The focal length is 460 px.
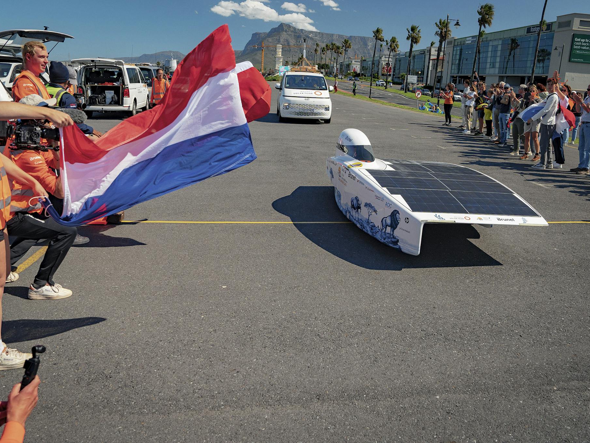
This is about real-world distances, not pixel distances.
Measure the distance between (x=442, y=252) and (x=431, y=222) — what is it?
3.24 feet

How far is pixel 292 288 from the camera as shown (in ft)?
15.6

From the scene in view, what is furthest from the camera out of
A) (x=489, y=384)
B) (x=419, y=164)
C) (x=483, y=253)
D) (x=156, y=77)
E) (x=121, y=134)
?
(x=156, y=77)

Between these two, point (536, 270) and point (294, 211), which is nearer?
point (536, 270)

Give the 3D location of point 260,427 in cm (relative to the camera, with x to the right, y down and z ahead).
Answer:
(-21, 126, 284)

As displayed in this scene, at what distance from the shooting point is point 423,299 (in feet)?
15.2

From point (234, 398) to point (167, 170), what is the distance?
2.54 meters

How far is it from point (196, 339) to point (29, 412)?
1.88m

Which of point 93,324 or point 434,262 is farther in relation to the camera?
point 434,262

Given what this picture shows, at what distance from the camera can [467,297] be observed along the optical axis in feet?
15.4

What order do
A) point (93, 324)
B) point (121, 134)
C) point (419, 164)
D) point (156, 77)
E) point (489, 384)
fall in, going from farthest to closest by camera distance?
1. point (156, 77)
2. point (419, 164)
3. point (121, 134)
4. point (93, 324)
5. point (489, 384)

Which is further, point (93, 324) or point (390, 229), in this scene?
point (390, 229)

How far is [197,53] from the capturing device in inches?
190

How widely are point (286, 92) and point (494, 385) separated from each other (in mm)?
18068

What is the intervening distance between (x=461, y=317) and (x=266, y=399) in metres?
2.13

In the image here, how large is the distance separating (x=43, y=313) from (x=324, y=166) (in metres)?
7.78

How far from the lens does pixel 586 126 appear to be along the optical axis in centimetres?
1135

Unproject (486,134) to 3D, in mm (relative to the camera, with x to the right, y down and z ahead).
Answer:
(7451, -3364, 17918)

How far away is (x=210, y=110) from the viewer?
4733 millimetres

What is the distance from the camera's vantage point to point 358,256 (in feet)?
18.6

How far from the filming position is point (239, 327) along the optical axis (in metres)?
3.97

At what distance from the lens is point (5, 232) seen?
128 inches

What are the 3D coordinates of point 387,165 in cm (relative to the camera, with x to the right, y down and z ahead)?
(139, -85, 699)
